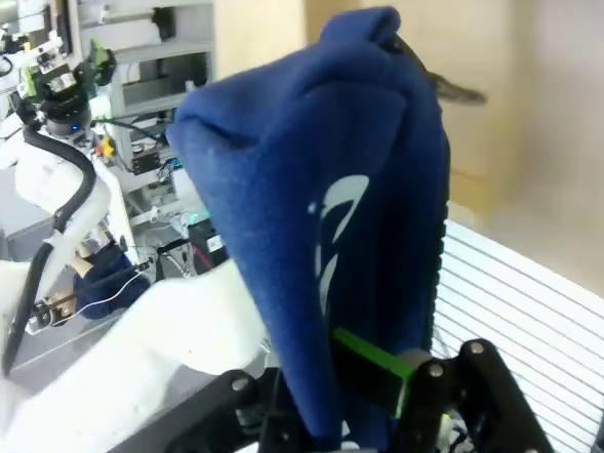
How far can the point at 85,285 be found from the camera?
2.176 m

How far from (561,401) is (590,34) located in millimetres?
381

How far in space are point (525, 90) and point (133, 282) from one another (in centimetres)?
248.6

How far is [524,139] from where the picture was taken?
26.9 centimetres

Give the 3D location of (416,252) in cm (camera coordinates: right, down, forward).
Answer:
(4.2, 1.0, 13.0)

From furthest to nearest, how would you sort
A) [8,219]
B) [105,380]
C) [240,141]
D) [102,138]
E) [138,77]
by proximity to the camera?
[8,219] > [138,77] > [102,138] > [105,380] > [240,141]

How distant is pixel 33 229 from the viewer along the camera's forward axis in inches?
165.65

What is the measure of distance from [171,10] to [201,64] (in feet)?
2.819

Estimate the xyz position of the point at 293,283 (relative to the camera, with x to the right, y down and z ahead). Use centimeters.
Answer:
(-0.2, 1.2, 7.7)

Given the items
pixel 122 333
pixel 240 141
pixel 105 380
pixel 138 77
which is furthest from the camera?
pixel 138 77

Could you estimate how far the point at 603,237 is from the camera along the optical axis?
0.240 metres

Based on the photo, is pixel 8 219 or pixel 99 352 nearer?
pixel 99 352

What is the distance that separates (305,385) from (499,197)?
0.968 feet

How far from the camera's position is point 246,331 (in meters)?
0.409

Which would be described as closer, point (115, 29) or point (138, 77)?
point (138, 77)

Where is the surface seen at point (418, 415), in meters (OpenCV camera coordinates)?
(0.030, 0.048, 0.082)

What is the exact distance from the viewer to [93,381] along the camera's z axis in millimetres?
362

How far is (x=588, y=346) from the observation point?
0.919 ft

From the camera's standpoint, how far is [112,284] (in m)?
2.192

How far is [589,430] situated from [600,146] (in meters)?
0.333

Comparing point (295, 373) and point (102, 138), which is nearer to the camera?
point (295, 373)

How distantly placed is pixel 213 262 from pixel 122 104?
95.7cm

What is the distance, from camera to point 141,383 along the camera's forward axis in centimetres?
38.8
